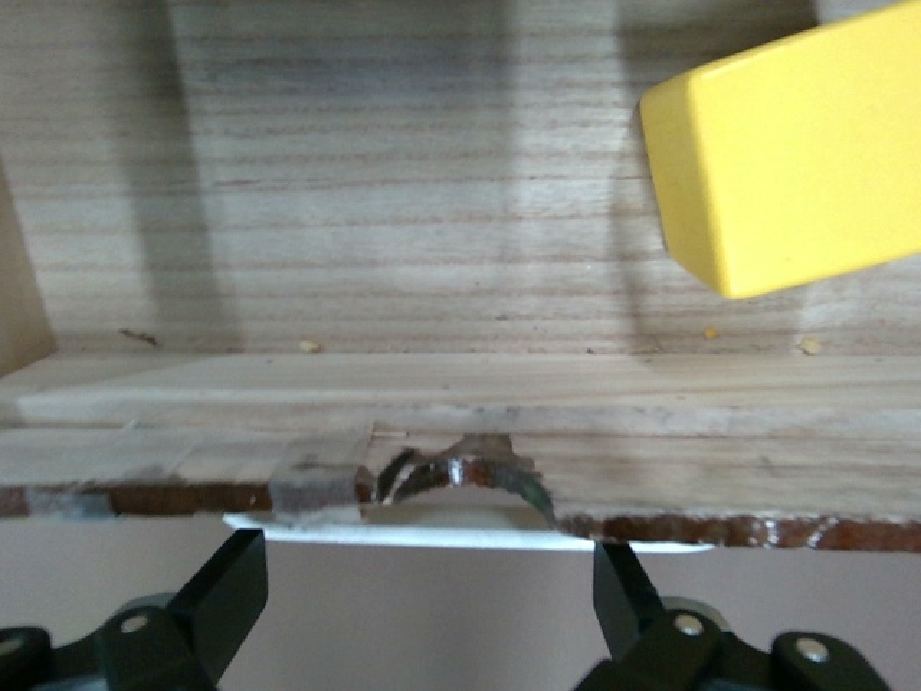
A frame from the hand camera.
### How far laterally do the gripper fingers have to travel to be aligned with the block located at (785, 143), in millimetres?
right: 74

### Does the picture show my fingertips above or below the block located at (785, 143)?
below

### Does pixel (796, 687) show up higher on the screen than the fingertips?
no

